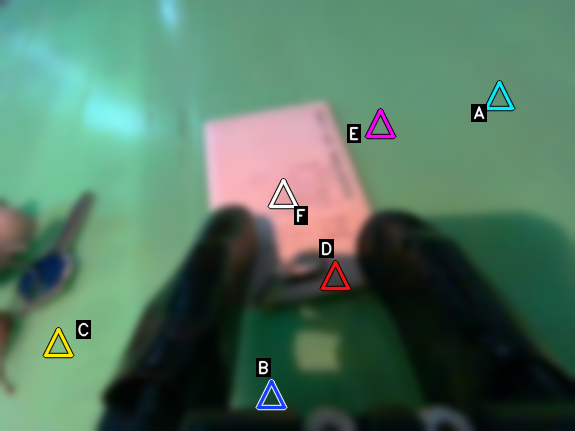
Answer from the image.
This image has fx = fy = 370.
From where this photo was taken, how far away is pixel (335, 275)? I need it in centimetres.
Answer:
Pixel (335, 275) sits about 10.1 cm away.
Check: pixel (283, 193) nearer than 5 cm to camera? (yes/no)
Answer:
no
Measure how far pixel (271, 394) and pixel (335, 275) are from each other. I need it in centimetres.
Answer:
It's about 3.5 cm.
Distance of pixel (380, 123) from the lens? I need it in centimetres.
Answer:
About 13.0 cm.
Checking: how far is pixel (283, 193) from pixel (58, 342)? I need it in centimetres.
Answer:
Straight line: 8.5 cm.
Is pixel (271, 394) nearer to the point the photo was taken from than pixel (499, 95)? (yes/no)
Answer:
yes
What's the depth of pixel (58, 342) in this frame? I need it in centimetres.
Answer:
Close to 11.2 cm.
